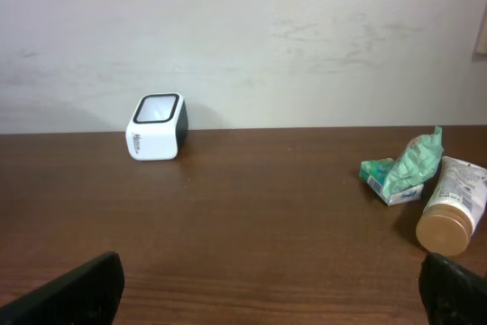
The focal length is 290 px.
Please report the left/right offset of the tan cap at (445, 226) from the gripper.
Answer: Right by 17.9 centimetres.
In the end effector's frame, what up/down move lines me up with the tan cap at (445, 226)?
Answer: Down by 11.0 centimetres.
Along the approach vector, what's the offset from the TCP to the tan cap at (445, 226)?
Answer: 17.0 centimetres.
